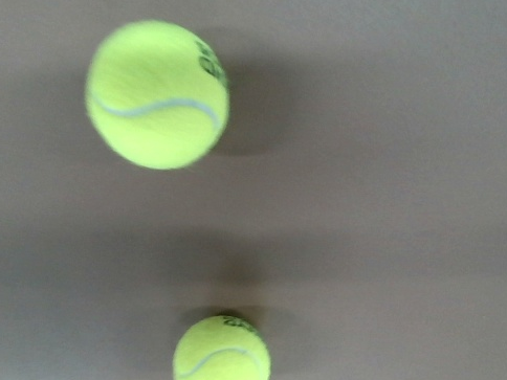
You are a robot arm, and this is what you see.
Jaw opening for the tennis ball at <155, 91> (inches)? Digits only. 2.6
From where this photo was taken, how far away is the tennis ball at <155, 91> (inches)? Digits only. 6.8
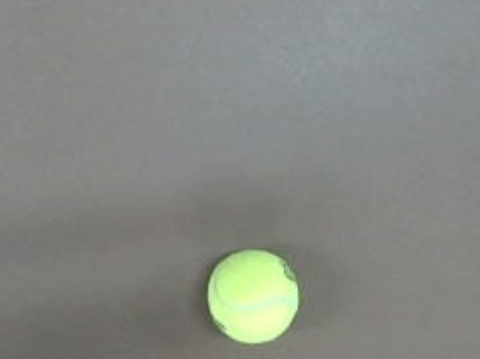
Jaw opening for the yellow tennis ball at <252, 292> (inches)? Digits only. 2.5
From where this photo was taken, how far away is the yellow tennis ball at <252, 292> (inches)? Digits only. 21.3
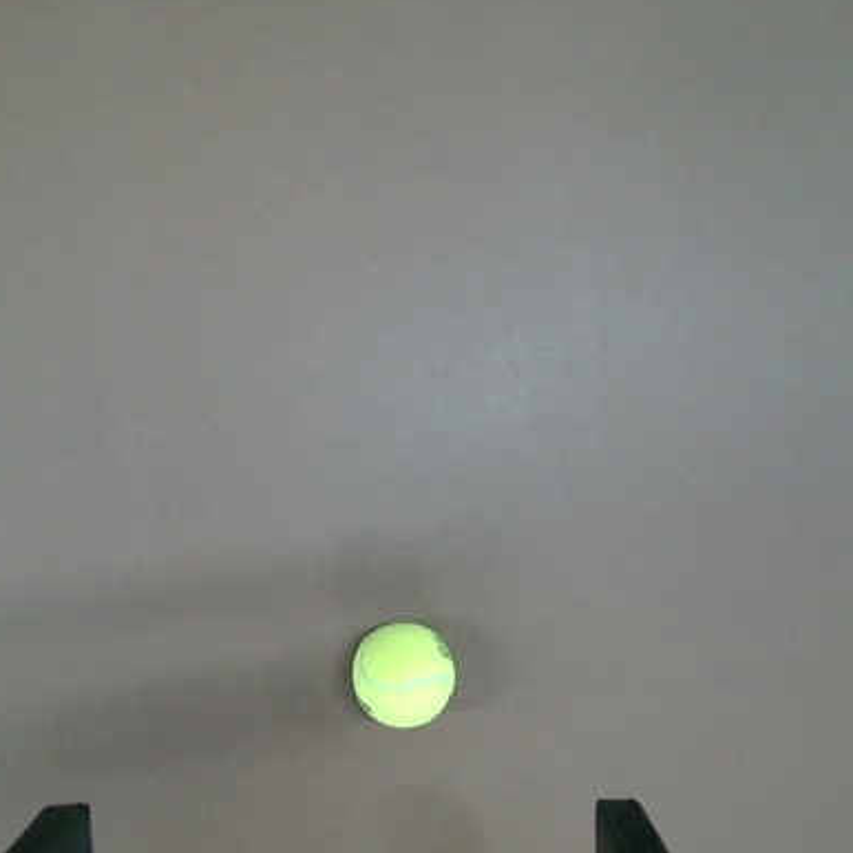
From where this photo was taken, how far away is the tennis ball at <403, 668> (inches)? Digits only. 21.1
